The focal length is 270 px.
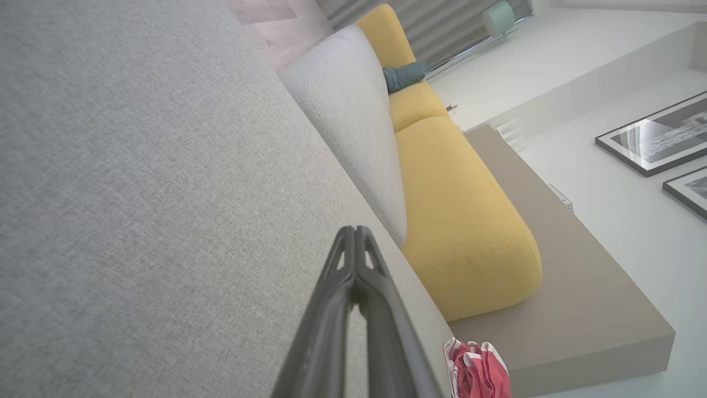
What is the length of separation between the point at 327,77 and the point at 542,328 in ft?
3.152

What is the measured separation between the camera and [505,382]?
0.516 m

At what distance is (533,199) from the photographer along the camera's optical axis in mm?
1165

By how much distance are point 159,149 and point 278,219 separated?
103 millimetres

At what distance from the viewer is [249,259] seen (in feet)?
0.645

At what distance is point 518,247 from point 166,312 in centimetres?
82.3

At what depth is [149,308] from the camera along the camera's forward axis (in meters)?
0.134

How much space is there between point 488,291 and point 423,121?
43.51 inches

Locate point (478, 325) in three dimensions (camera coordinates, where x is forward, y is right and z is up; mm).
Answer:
(908, 424, -387)

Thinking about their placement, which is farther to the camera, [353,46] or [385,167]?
[353,46]

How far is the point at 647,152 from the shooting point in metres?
1.313

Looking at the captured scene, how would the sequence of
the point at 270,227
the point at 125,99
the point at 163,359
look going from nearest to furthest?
the point at 163,359 → the point at 125,99 → the point at 270,227

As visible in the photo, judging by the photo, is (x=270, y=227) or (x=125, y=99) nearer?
(x=125, y=99)

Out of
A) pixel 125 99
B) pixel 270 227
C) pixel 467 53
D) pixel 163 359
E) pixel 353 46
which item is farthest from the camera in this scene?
pixel 467 53

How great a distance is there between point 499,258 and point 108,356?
82.2 centimetres

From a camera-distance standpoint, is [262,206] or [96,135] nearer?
[96,135]

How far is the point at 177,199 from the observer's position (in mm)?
166

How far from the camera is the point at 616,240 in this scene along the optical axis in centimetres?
114.3

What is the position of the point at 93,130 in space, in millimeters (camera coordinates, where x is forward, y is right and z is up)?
(138, -139, 43)

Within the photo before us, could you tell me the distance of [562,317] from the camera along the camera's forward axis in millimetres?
796

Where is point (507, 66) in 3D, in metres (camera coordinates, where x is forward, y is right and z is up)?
(2.329, 1.358, 1.284)

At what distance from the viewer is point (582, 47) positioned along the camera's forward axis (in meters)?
1.885

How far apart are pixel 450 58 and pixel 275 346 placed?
398.0cm
